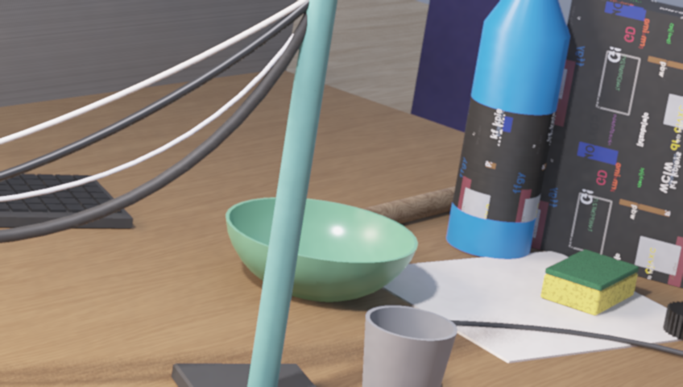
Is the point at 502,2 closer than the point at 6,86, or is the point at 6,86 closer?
the point at 502,2

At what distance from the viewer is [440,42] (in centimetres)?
512.1

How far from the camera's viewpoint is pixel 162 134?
2483 millimetres

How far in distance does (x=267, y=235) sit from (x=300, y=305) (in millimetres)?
124

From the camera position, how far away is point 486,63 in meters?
2.18

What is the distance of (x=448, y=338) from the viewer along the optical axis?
1.69 m

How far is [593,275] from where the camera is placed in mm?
2113

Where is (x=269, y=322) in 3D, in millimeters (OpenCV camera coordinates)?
(-57, 102, 1713)

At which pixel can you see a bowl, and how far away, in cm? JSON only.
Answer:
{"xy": [328, 241], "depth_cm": 212.0}

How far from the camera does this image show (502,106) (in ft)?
7.14

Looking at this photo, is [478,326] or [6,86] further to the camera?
[6,86]

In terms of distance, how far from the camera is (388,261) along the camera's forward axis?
6.501 ft

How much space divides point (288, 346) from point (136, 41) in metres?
0.83

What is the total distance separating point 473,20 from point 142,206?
114.83 inches

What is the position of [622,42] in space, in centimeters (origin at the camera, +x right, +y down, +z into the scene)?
(28.5, -15.3, 219.8)

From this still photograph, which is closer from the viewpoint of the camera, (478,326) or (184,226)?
(478,326)

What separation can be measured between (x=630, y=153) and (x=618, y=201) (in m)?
0.05

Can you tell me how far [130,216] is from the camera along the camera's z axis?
2.13 meters
